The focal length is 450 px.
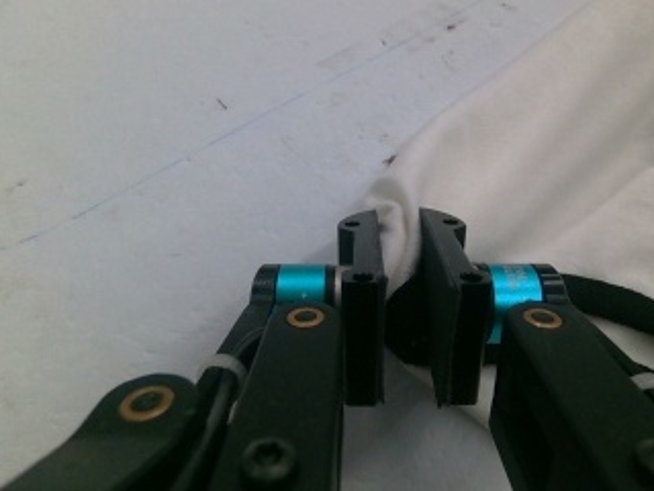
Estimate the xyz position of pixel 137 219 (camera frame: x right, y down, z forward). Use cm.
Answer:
(-5.0, -0.7, 12.1)

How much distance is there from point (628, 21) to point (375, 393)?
157 mm

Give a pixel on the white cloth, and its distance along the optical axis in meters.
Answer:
(587, 134), 0.124 meters

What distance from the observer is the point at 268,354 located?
0.063m

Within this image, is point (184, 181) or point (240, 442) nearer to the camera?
point (240, 442)

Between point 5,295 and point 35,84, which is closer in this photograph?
point 5,295

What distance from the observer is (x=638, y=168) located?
122 millimetres

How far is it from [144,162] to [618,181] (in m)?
0.135

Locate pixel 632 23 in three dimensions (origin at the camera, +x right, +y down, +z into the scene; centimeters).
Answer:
(10.7, -7.8, 14.7)

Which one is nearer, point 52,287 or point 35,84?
point 52,287

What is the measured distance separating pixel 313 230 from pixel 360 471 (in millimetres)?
60

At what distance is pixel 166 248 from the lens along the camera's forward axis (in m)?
0.117

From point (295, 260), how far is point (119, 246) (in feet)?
0.147

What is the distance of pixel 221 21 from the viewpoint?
0.541 feet

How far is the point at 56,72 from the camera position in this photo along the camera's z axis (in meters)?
0.148

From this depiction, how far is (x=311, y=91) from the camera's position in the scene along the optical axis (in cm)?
14.9

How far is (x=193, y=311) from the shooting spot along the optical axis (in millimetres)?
108

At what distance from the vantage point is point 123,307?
108mm
